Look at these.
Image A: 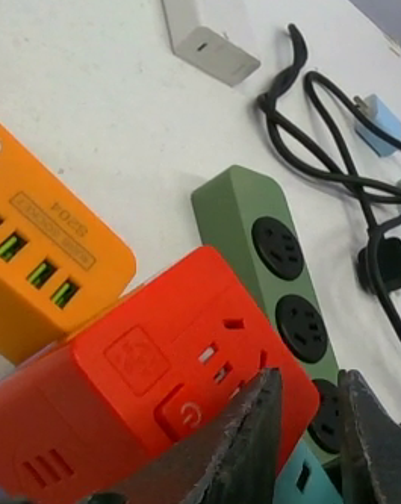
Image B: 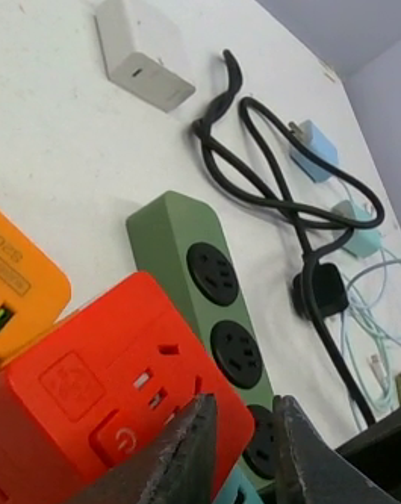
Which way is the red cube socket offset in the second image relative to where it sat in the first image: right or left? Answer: left
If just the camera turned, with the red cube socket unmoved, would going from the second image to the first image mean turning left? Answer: yes
